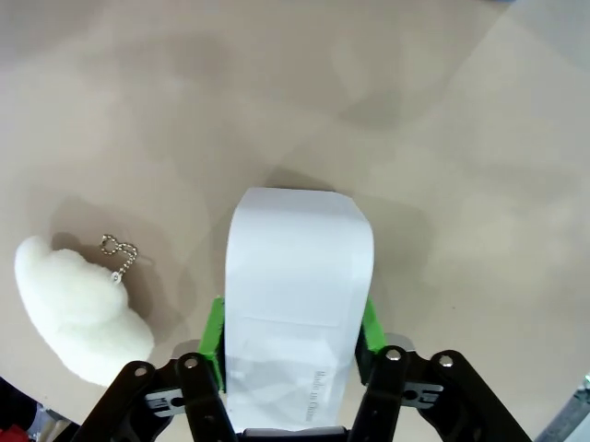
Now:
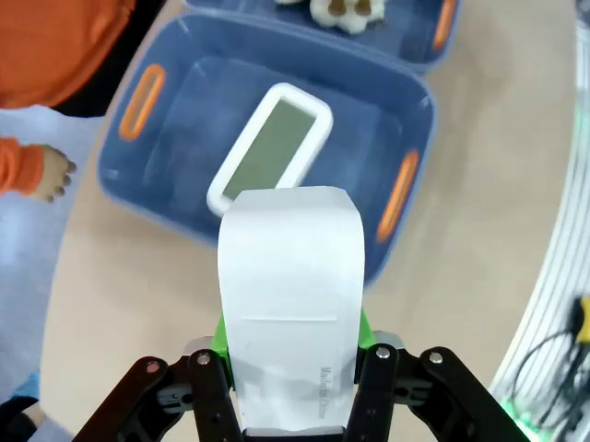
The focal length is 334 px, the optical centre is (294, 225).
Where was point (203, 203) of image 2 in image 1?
out of view
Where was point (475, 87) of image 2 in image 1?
out of view
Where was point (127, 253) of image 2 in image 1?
[61, 31]
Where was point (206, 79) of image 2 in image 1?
out of view
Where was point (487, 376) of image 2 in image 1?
out of view
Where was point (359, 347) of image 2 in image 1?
on the gripper
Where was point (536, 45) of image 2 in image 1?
out of view
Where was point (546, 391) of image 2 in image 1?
out of view
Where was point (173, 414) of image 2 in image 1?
on the gripper
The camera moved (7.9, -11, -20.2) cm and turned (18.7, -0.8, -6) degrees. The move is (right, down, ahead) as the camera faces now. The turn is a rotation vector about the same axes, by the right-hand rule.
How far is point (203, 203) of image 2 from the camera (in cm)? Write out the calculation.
Match in image 1: out of view, so can't triangulate
Depth by eye ~ 35.7 cm
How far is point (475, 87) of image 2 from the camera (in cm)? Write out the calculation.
Match in image 1: out of view, so can't triangulate
Depth by eye ~ 34.8 cm
